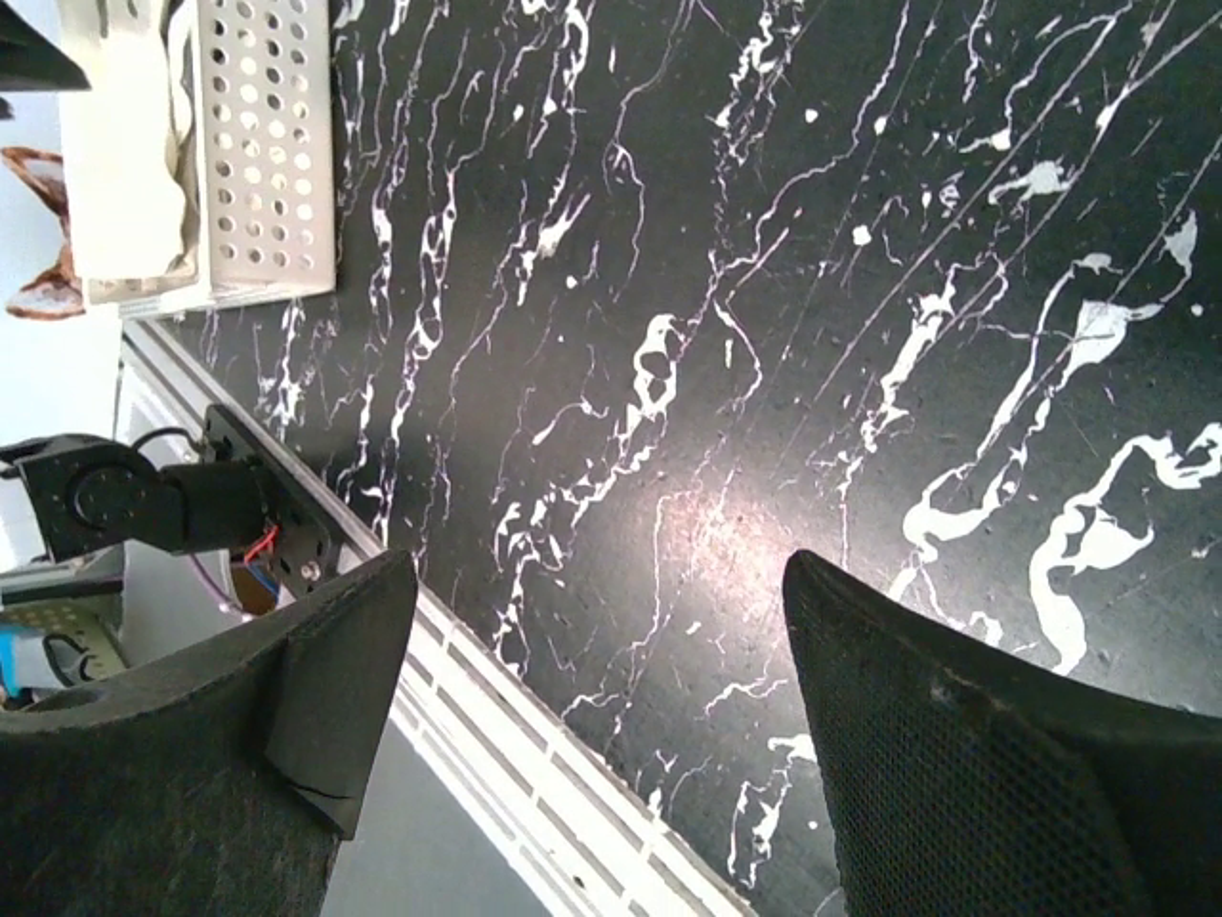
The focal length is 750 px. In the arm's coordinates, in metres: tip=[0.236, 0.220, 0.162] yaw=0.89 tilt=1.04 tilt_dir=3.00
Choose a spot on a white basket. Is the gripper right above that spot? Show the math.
White basket: at (260, 52)
Going straight down, the gripper lands at: (879, 514)
Offset right in the picture ≈ -0.334 m
Offset up in the picture ≈ 0.246 m
Picture right, in the arm's axes = (cos(yaw), sin(yaw)) = (cos(0.89), sin(0.89)) = (0.629, 0.777)
Picture up, in the arm's axes = (-sin(yaw), cos(yaw)) = (-0.777, 0.629)
Move = offset right × picture right + offset up × picture up = -0.334 × (0.629, 0.777) + 0.246 × (-0.777, 0.629) = (-0.401, -0.105) m
New position = tip + move = (0.236, 0.220) + (-0.401, -0.105) = (-0.165, 0.115) m
Length of the move = √((-0.401)² + (-0.105)²) = 0.415 m
Lined up (within 0.02 m)? 0.415 ≥ 0.02, so no
